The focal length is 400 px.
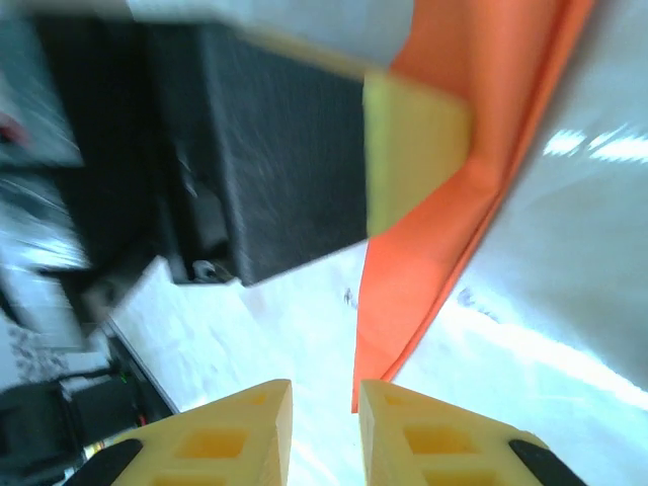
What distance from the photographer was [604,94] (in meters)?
0.088

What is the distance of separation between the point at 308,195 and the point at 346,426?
13.1 cm

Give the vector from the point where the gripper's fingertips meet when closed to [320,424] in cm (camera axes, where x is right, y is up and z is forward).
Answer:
(-0.3, -5.2, 10.1)

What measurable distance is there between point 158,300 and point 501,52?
325 millimetres

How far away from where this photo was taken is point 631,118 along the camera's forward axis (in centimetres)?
8.6

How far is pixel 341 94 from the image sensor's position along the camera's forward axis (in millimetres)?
80

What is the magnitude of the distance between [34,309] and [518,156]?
11.4 centimetres

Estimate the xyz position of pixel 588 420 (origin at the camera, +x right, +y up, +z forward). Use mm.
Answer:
(69, -45, 103)

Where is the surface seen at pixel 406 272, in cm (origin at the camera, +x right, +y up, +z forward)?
(2.8, -0.9, 13.6)

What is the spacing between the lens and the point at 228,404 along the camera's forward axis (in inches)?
2.99

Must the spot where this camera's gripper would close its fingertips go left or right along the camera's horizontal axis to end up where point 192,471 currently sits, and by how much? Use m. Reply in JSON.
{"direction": "left", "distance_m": 0.020}

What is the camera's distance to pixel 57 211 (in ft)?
0.212

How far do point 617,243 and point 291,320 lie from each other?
0.141 metres

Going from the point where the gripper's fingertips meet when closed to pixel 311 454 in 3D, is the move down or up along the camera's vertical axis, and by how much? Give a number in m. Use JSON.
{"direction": "down", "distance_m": 0.072}

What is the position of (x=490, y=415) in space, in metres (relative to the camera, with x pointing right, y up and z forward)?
(0.052, -0.053, 0.124)

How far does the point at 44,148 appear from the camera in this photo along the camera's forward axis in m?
0.062

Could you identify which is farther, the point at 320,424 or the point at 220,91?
the point at 320,424

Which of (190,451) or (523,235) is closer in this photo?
(190,451)

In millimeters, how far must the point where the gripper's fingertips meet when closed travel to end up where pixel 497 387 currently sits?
59

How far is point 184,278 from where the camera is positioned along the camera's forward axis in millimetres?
101

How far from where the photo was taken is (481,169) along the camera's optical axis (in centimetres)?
11.0

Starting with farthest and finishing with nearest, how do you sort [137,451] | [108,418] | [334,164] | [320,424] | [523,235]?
[108,418] → [320,424] → [523,235] → [334,164] → [137,451]

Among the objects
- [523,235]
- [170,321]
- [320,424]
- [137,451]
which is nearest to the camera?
[137,451]

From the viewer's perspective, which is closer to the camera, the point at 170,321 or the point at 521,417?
the point at 521,417

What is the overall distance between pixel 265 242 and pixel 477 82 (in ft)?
0.234

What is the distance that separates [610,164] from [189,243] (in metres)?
0.100

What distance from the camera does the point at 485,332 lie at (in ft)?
0.394
